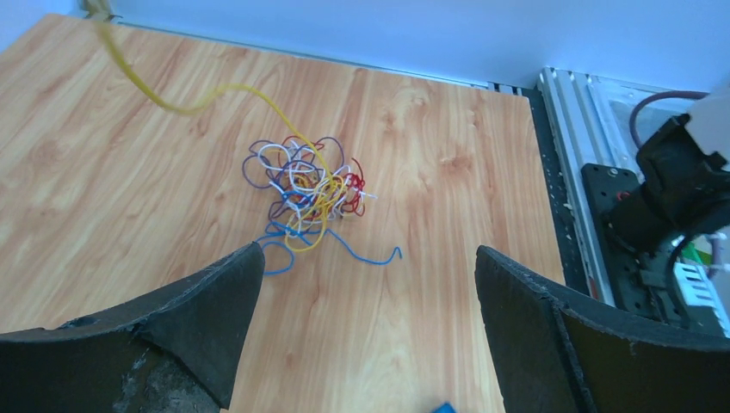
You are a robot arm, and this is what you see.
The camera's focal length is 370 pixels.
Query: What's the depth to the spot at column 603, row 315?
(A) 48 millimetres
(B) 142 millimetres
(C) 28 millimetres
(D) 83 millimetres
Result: (D)
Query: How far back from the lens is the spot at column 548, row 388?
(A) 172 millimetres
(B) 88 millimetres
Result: (B)
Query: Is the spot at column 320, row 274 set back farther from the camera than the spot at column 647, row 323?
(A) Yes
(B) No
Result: (A)
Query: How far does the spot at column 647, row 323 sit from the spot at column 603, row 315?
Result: 8 millimetres
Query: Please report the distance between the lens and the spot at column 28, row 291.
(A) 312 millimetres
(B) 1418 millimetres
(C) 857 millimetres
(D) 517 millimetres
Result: (A)
